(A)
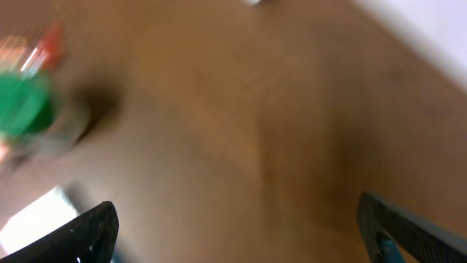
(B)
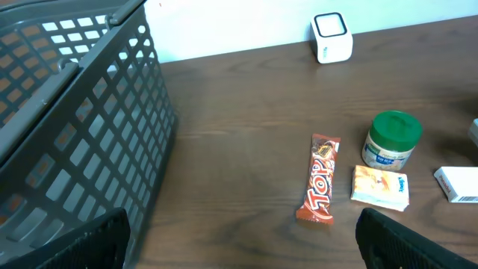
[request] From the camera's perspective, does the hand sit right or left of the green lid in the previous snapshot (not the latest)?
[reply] right
